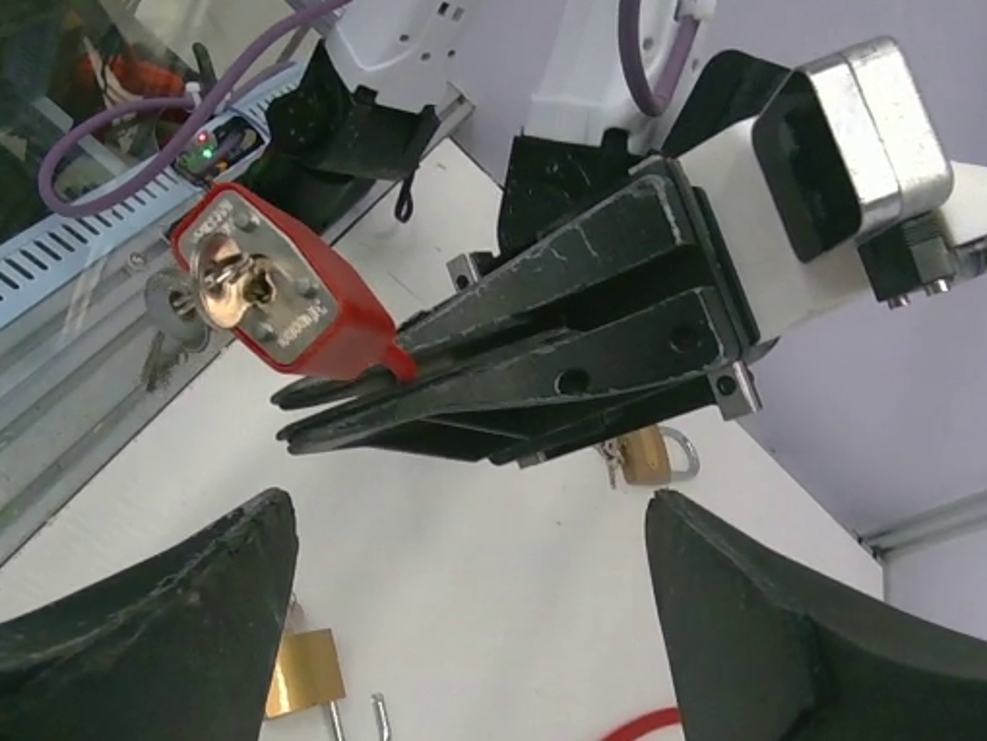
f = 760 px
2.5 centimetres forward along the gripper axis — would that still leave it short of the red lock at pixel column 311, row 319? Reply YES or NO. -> NO.
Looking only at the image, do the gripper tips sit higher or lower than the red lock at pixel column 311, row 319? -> Lower.
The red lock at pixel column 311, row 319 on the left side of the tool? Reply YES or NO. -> YES.
